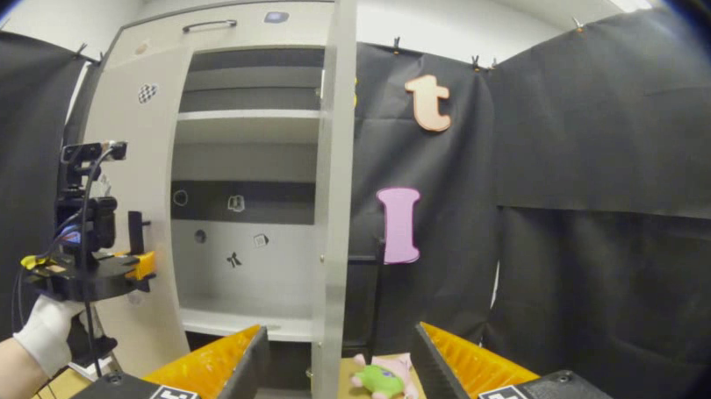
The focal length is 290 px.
I want to know how far the small plush toy at (383, 380) is from the camera. 48.9 centimeters
If I'm looking through this camera, how far away is the point at (546, 288)? 68.8 centimeters
what depth is the point at (513, 210) at 84.9 centimeters
